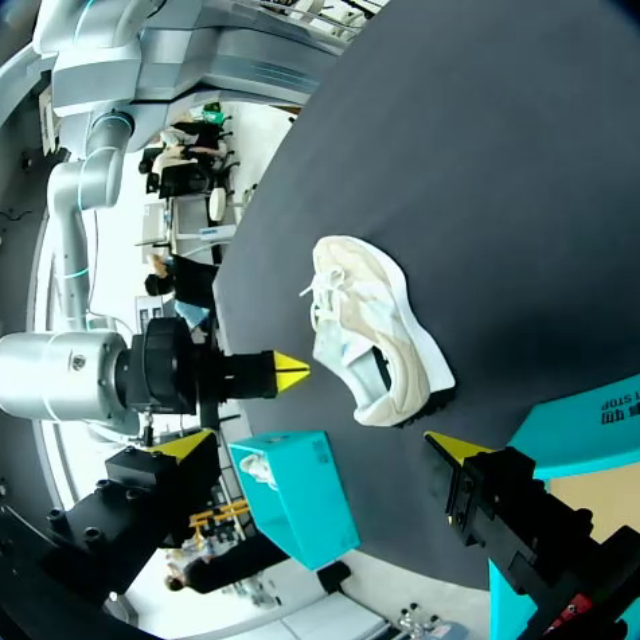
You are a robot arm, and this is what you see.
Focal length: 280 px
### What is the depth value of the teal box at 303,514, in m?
0.485 m.

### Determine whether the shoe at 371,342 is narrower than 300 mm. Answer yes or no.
Yes.

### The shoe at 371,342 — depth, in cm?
30.3 cm.

